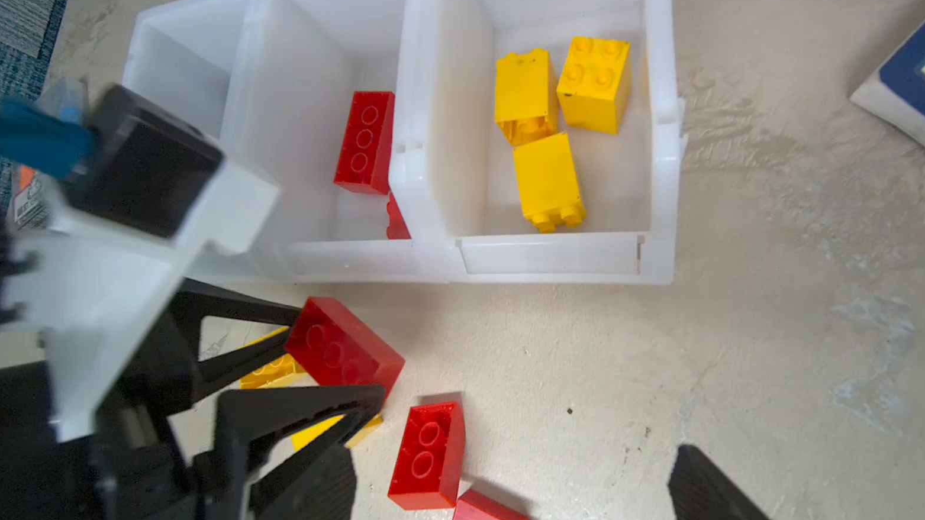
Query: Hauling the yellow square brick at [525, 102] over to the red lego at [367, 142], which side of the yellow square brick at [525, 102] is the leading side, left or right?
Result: Left
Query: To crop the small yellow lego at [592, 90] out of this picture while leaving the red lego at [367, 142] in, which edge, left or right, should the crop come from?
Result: Right
